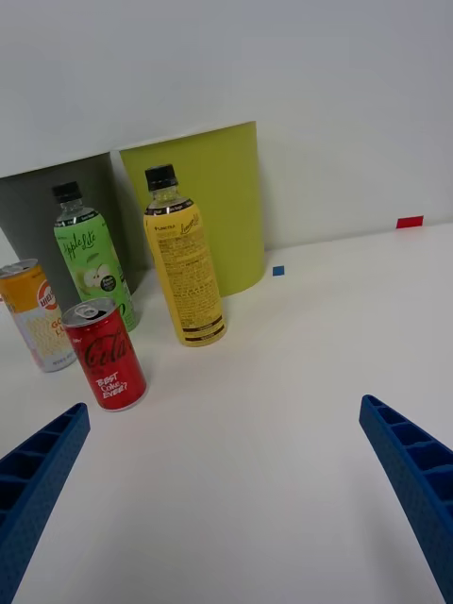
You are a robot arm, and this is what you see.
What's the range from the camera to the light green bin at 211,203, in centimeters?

Looks like 48.7cm.

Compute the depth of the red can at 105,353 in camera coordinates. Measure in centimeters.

It's 34.2cm away.

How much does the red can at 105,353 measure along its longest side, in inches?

4.4in.

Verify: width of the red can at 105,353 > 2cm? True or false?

True

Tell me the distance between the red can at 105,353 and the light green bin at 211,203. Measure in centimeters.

About 24.8cm apart.

